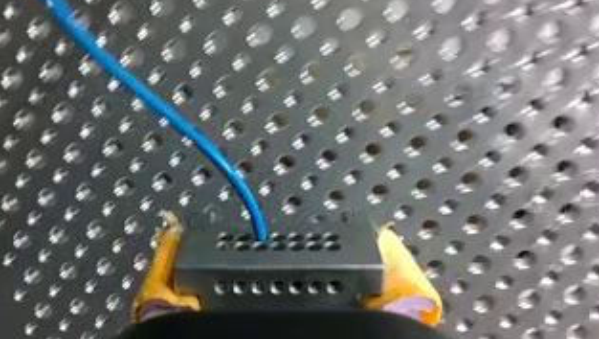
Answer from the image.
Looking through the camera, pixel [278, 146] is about 26.5 cm away.
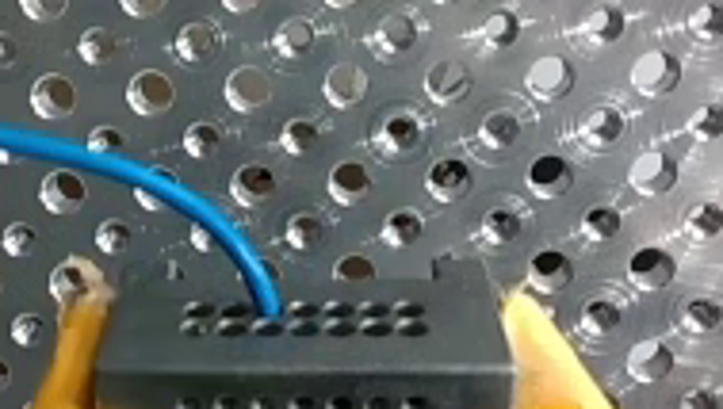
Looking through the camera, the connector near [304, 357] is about 12.2 cm away.
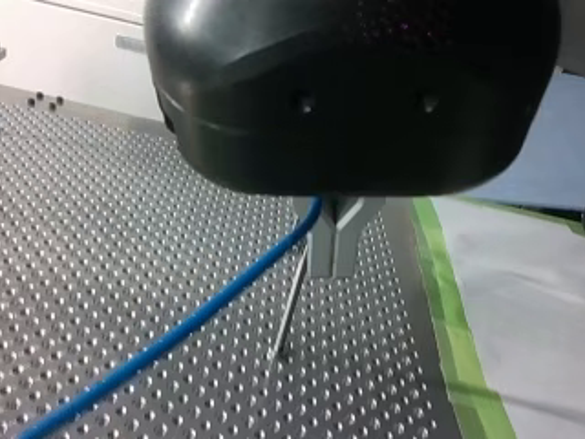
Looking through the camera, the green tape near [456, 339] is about 55.7 cm away.
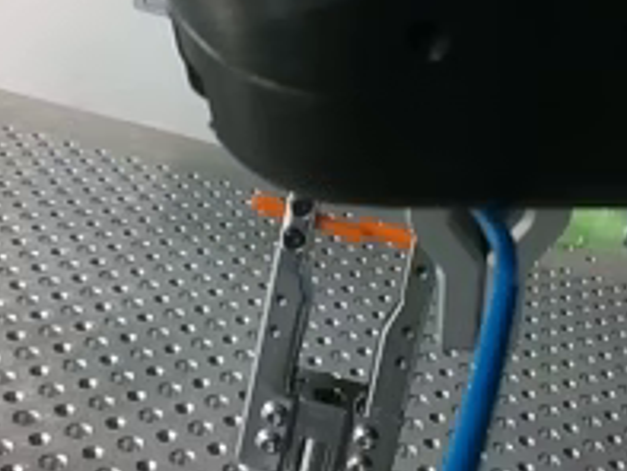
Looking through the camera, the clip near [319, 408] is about 19.4 cm away.
